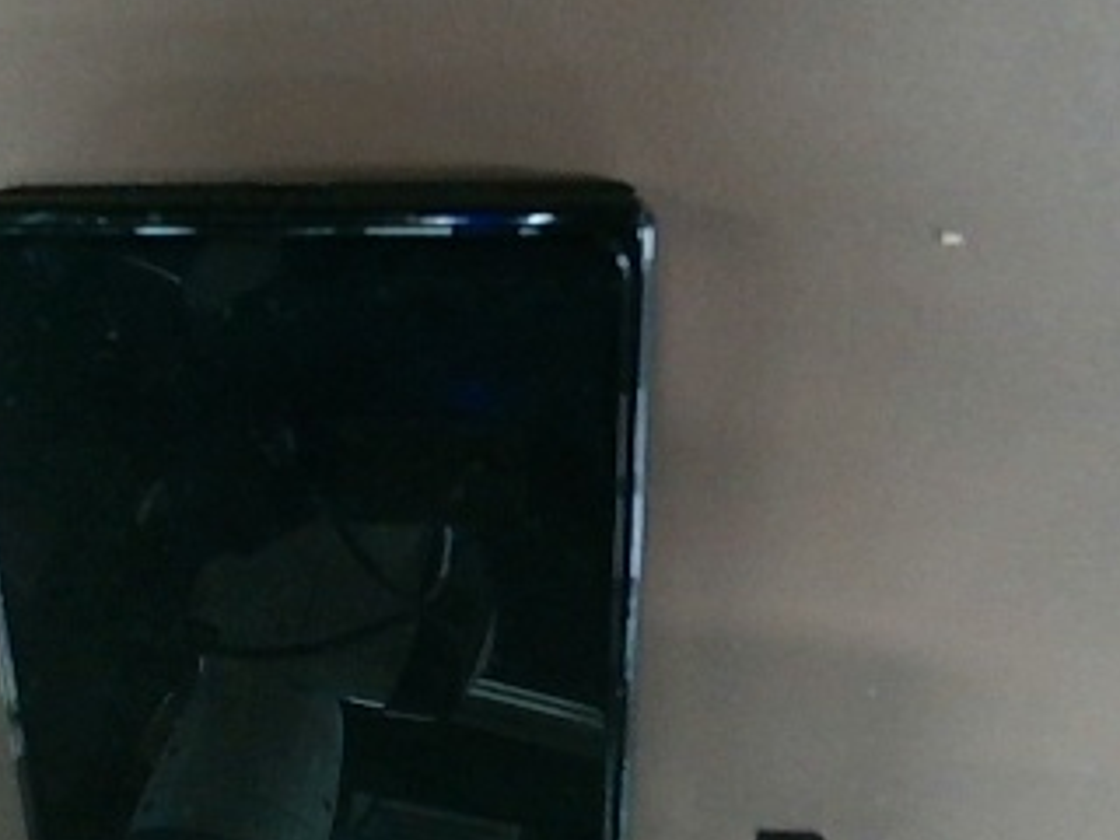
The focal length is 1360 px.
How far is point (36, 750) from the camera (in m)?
0.156
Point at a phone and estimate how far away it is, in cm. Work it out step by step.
Location: (302, 435)
Opposite edges: (5, 691), (628, 691)
Size in the image = 628 - 5 = 623 px
Physical size ≈ 7.0 cm
Depth = focal length * physical size / size in the image = 1360 * 7.0 / 623 = 15.3 cm
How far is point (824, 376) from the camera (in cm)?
14.6
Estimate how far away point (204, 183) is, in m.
0.138
